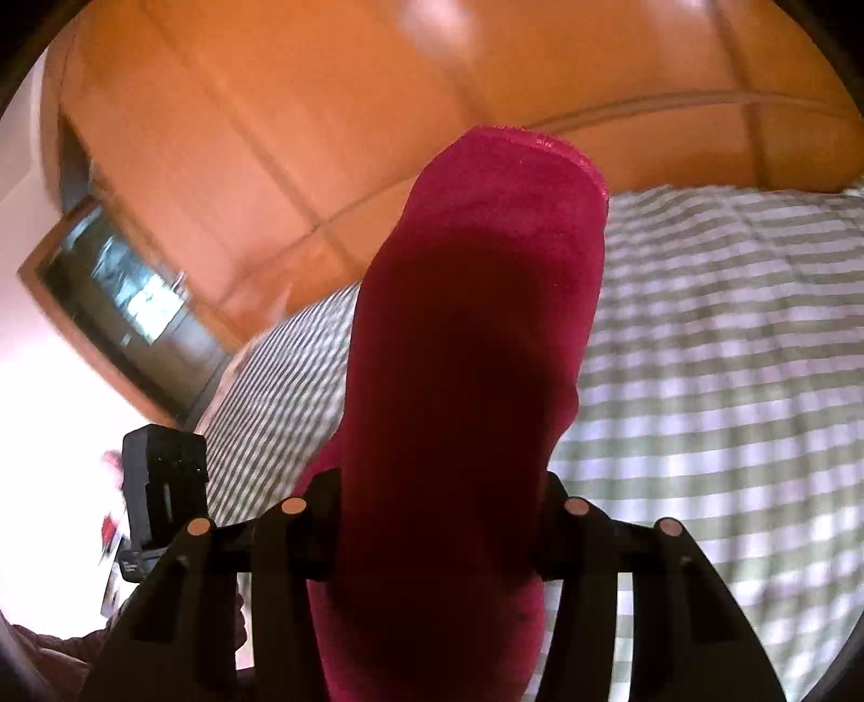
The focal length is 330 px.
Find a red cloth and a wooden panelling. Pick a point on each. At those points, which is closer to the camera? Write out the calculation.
Red cloth: pixel (478, 298), depth ≈ 9.8 cm
Wooden panelling: pixel (661, 144), depth ≈ 30.8 cm
Compare the depths: 9.8 < 30.8
Closer: red cloth
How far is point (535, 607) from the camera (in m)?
0.076
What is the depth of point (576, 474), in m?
0.205
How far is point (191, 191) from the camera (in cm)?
63.8
